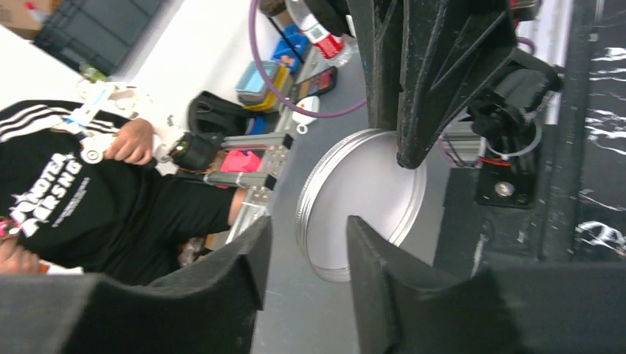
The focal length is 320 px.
> If we only count the gripper's forward direction, how far is the round silver lid located at [359, 184] from the fingertips?
1.7 cm
> How far apart sideways are the gripper tips and the round silver lid located at [359, 184], and in what direction?
2.5 cm to the right
